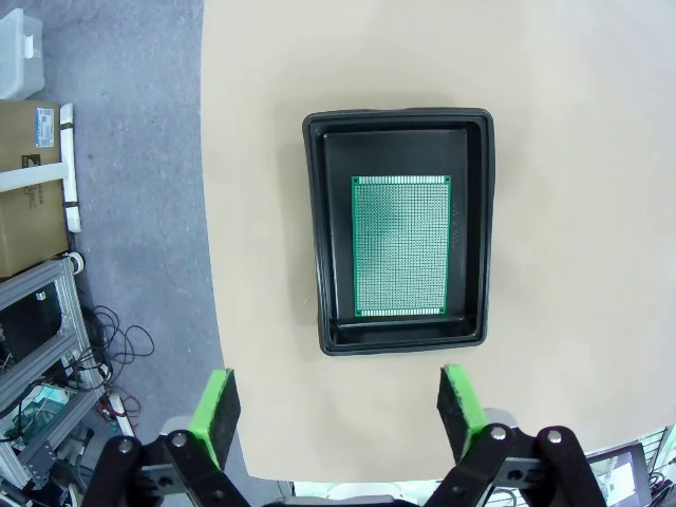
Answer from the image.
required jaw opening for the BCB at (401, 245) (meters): 0.080
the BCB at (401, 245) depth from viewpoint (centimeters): 30.9
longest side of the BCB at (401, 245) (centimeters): 11.9
